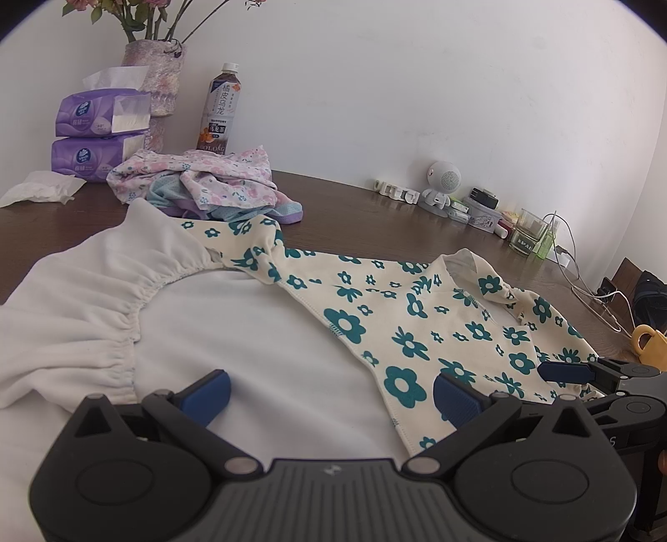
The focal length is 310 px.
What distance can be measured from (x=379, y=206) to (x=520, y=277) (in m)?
0.31

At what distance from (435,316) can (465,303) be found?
5.3 cm

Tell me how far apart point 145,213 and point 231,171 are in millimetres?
146

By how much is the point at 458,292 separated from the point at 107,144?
0.50 m

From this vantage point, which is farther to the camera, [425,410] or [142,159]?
[142,159]

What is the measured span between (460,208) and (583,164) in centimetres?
65.3

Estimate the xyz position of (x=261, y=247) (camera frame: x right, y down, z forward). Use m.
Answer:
(-0.056, -0.042, 0.235)

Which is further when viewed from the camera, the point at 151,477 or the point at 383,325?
the point at 383,325

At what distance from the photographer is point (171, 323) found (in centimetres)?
17.7

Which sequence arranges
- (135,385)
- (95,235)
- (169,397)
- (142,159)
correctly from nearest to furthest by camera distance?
(169,397) < (135,385) < (95,235) < (142,159)

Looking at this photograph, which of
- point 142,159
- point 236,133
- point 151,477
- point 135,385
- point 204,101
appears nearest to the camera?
point 151,477

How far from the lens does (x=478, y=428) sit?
0.241 ft

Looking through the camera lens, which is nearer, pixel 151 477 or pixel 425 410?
pixel 151 477

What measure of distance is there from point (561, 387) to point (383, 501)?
29.6cm

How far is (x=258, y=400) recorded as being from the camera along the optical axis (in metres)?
0.15

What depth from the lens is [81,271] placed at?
0.569 ft

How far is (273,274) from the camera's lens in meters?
0.23

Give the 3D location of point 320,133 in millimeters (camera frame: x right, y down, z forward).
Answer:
(-27, -366, 604)

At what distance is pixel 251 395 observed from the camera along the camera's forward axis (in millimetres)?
154

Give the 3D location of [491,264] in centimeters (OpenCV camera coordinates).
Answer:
(28.8, -6.8, 51.0)

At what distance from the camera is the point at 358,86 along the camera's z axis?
1.821 ft

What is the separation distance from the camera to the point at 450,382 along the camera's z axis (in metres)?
0.13

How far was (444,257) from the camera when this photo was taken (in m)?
0.35
